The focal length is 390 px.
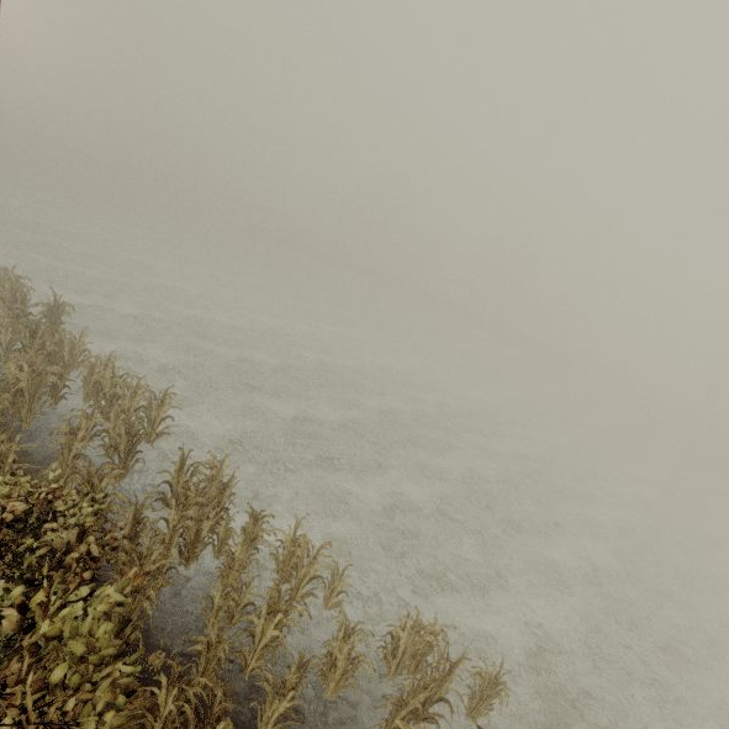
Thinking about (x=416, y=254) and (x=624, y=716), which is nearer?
(x=624, y=716)

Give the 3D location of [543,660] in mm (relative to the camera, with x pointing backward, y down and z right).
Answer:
(-9080, 6935, 4199)

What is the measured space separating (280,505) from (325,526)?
134 cm

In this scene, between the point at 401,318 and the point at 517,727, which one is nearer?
the point at 517,727

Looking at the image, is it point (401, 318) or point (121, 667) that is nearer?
point (121, 667)

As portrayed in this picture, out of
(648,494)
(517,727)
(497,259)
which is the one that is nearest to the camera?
(517,727)

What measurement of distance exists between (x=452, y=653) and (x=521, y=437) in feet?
53.0

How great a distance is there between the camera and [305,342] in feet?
81.1

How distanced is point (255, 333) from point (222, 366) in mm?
5961

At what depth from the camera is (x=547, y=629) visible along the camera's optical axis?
32.8ft

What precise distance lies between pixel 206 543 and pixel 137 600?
287 centimetres

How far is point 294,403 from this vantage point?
16.4m

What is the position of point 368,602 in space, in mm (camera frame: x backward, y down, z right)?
(-8887, 5403, 92)

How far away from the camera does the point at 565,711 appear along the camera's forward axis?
811 centimetres

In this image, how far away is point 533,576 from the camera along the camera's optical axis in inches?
461

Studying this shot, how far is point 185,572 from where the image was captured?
26.1 ft

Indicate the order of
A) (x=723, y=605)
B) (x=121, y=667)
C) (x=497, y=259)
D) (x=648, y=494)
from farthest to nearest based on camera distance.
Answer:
(x=497, y=259), (x=648, y=494), (x=723, y=605), (x=121, y=667)

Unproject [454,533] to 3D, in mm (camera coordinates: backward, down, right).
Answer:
(-12284, 5309, 2841)
